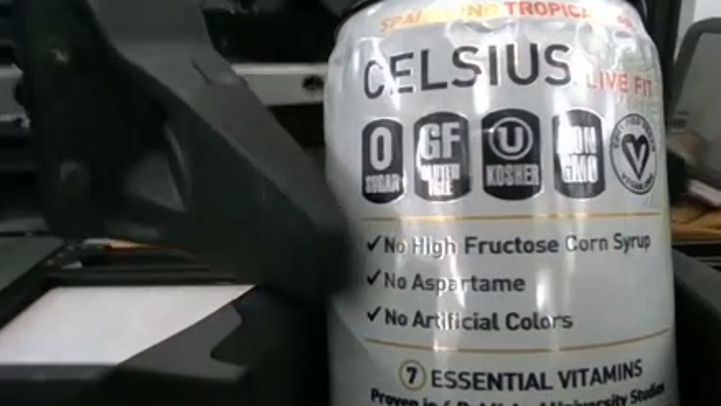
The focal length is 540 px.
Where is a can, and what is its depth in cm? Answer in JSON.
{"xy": [504, 311], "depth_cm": 6.4}
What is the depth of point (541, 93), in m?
0.068
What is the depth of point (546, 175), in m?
0.066
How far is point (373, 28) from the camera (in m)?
0.076
